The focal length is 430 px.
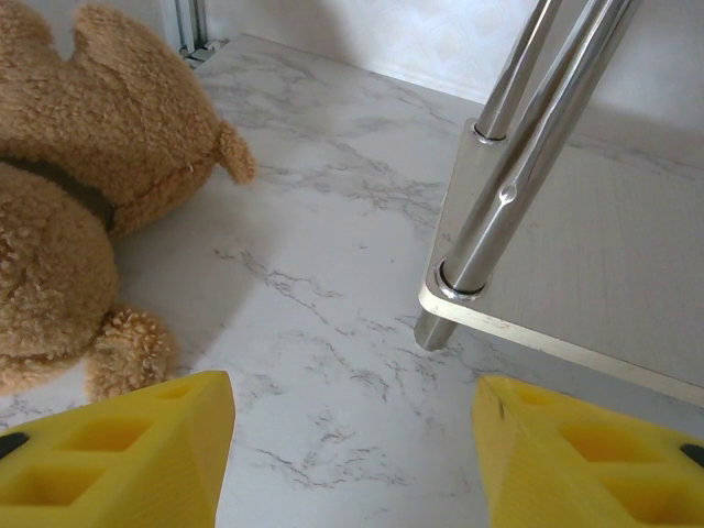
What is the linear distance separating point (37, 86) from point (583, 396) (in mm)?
373

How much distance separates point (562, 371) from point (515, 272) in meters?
0.091

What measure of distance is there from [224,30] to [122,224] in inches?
15.15

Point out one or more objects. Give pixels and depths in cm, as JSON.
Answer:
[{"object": "brown plush teddy bear", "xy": [65, 209], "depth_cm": 21.6}]

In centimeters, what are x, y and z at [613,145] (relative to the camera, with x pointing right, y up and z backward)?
(30.4, 13.5, -49.4)

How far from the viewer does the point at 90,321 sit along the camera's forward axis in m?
0.219

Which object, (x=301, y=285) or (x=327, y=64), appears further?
(x=327, y=64)

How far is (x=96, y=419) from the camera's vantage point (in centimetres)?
7.0

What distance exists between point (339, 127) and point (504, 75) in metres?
0.178

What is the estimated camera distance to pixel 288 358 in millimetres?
270

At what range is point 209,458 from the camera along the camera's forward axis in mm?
82

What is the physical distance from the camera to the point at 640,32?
0.413m

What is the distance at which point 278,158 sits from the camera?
391 millimetres

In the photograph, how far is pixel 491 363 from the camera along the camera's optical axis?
0.948 feet

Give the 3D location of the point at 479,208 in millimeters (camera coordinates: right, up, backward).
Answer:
(62, 26, -207)

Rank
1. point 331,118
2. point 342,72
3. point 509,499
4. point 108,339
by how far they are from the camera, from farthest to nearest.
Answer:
point 342,72 → point 331,118 → point 108,339 → point 509,499

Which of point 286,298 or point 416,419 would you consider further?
point 286,298

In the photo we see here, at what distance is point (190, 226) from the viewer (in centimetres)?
32.6
